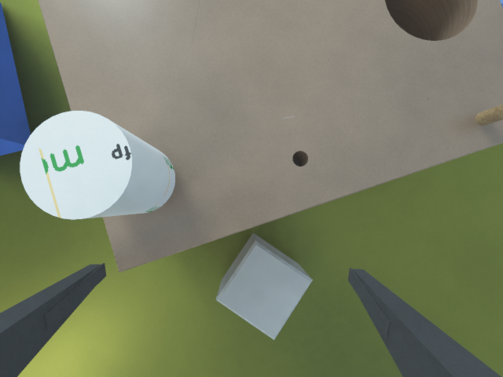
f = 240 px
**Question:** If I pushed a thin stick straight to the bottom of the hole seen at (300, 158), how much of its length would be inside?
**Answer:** about 14 millimetres

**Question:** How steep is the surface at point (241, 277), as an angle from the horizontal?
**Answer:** about 0 degrees

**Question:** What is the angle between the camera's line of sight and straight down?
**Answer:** about 4 degrees

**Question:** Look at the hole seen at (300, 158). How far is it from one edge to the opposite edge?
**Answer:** about 7 millimetres

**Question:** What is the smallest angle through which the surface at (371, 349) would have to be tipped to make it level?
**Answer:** about 0 degrees

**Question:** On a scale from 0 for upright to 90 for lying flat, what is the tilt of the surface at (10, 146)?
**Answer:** about 0 degrees

